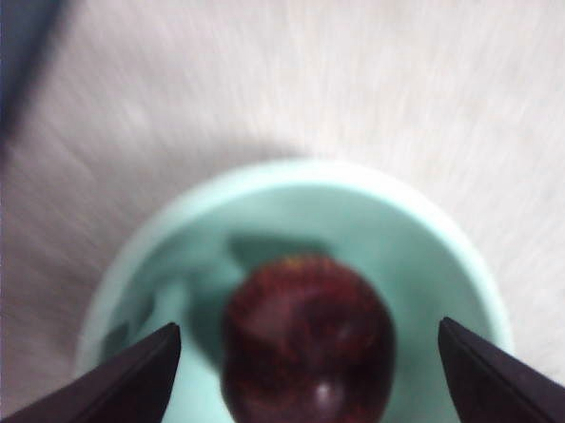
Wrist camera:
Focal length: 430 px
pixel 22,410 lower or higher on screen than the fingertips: lower
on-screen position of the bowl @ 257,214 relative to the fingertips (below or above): above
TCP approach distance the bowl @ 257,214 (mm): 35
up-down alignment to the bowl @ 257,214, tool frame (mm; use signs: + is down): -24
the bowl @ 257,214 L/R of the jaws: left
